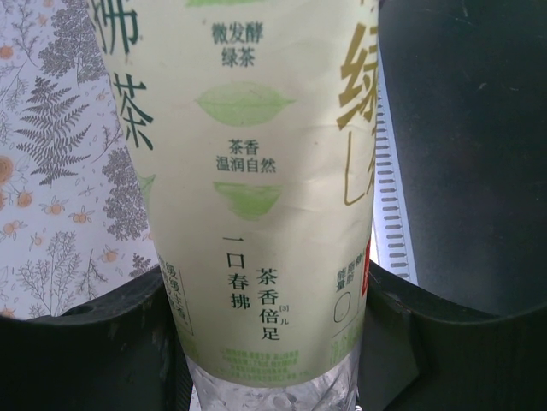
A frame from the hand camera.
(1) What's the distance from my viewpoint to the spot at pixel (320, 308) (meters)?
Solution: Roughly 0.078 m from the viewpoint.
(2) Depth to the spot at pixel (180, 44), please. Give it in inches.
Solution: 2.0 in, roughly.
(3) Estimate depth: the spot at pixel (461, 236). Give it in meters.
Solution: About 0.384 m.
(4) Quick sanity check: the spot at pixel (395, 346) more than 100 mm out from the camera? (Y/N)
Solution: N
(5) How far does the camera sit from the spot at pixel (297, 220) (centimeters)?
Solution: 6.6 cm.
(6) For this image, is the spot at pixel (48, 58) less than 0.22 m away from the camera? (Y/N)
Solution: N
